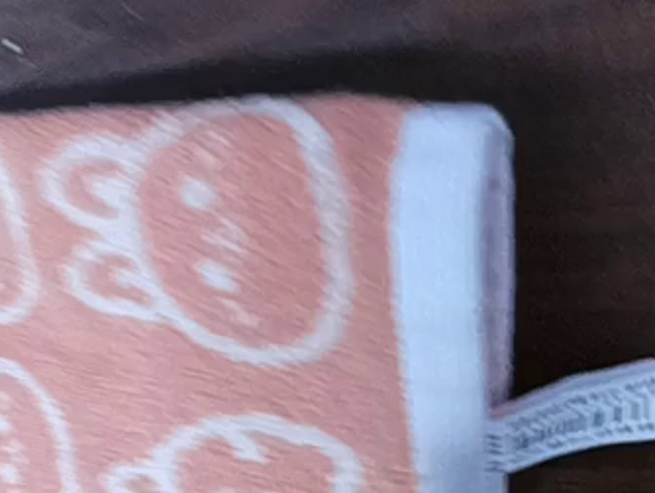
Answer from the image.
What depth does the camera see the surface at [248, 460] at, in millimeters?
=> 124
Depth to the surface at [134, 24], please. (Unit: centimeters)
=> 14.1
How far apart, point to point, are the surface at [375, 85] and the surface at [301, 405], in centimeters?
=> 6.0
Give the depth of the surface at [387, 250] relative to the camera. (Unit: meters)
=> 0.107
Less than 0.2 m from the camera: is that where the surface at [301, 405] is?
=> Yep
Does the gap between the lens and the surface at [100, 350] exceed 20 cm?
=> Nope
